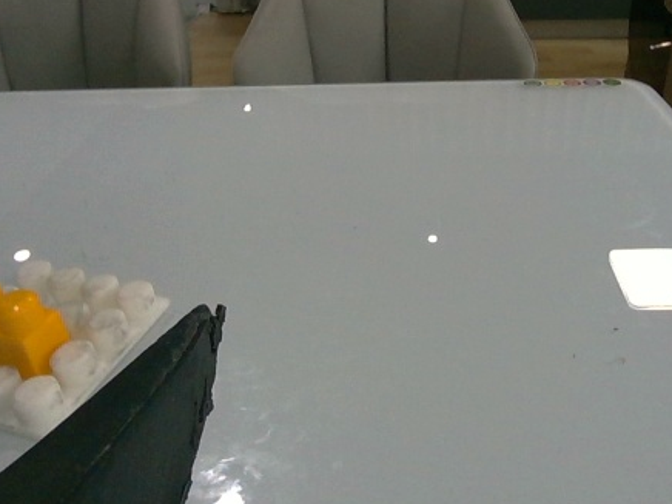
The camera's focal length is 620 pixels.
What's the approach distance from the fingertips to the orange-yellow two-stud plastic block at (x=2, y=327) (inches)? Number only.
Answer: 8.0
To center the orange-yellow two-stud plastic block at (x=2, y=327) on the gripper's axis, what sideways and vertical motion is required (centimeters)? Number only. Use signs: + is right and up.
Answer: [-25.4, -20.5]
